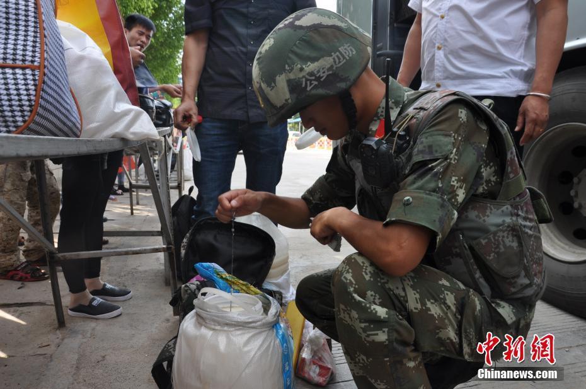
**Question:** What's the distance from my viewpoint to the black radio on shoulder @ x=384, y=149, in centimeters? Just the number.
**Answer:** 135.3

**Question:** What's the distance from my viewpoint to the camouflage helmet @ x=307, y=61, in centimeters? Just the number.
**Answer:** 143.2

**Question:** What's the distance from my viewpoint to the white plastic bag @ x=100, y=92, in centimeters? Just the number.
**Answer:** 161.8

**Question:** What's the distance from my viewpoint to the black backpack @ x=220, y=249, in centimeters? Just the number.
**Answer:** 211.3

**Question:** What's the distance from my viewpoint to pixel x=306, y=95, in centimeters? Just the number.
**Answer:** 144.0

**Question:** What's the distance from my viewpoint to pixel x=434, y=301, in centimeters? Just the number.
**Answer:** 143.2

